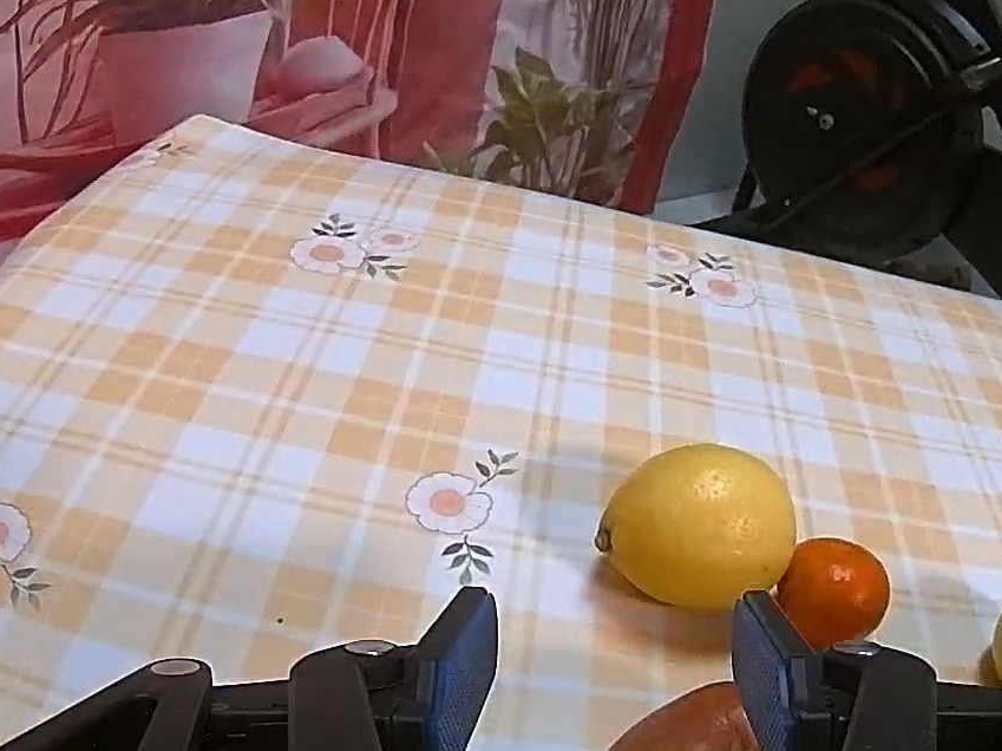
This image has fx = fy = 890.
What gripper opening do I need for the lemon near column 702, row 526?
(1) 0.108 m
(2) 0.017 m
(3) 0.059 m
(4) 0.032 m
3
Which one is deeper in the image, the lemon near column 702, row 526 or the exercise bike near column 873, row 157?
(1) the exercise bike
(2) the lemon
1
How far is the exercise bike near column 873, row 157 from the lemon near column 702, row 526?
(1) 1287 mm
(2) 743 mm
1
